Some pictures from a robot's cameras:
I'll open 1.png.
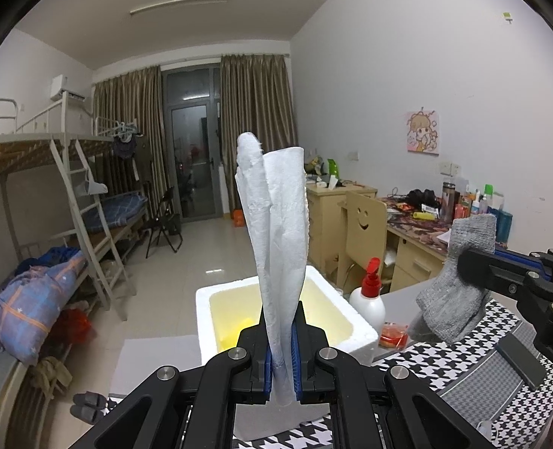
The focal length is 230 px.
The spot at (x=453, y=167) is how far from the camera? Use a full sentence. Looking through the camera, the spot at (x=453, y=167) is about 1.07 metres away.
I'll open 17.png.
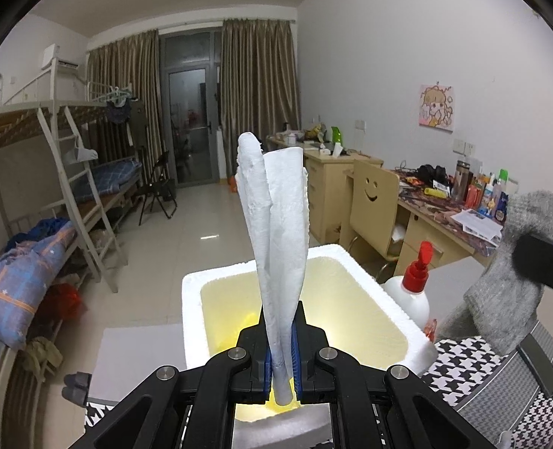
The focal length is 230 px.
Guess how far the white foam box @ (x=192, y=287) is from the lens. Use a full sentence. From where the picture was taken, the white foam box @ (x=192, y=287) is about 0.20 metres away.
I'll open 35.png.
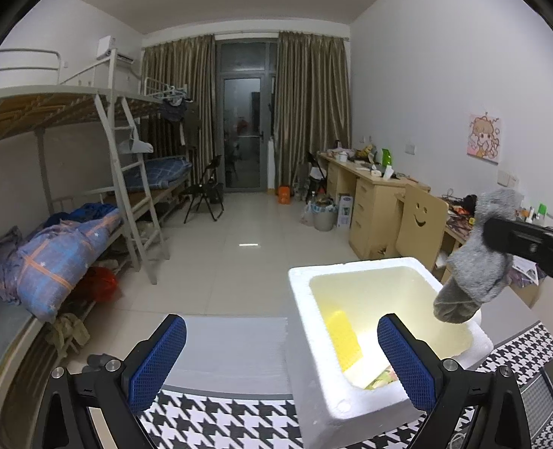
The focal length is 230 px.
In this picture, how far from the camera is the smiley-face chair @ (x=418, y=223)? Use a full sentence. In camera coordinates, the smiley-face chair @ (x=418, y=223) has a depth of 1.04 metres.
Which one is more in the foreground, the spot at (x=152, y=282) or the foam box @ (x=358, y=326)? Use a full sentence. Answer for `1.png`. Out of the spot at (x=152, y=282) and the foam box @ (x=358, y=326), closest to the camera is the foam box @ (x=358, y=326).
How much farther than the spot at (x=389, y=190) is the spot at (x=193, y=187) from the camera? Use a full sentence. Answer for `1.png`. Behind the spot at (x=389, y=190), at a greater camera distance, sits the spot at (x=193, y=187), by 1.91 metres.
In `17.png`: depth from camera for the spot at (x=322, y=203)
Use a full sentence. The spot at (x=322, y=203) has a depth from the camera of 1.80 metres.
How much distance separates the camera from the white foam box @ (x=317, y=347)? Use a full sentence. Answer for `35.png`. The white foam box @ (x=317, y=347) appears at a camera distance of 0.16 metres.
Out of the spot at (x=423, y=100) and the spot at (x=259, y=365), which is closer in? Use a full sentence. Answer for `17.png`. From the camera's viewpoint, the closer of the spot at (x=423, y=100) and the spot at (x=259, y=365) is the spot at (x=259, y=365).
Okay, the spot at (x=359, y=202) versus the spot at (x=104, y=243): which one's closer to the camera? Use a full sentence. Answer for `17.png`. Between the spot at (x=359, y=202) and the spot at (x=104, y=243), the one that comes first in depth is the spot at (x=359, y=202).
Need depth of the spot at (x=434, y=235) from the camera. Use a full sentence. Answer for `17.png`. Looking through the camera, the spot at (x=434, y=235) is about 0.75 metres away.
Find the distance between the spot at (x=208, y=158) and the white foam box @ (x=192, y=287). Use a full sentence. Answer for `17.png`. The real-world distance between the spot at (x=208, y=158) and the white foam box @ (x=192, y=287) is approximately 3.64 metres.
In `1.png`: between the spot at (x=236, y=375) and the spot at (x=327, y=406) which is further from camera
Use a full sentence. Given the spot at (x=236, y=375) and the spot at (x=327, y=406), the farther one from the lens is the spot at (x=327, y=406).
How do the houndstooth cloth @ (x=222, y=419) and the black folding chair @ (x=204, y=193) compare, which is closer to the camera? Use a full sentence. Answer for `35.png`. Looking at the houndstooth cloth @ (x=222, y=419) and the black folding chair @ (x=204, y=193), the camera sits closer to the houndstooth cloth.
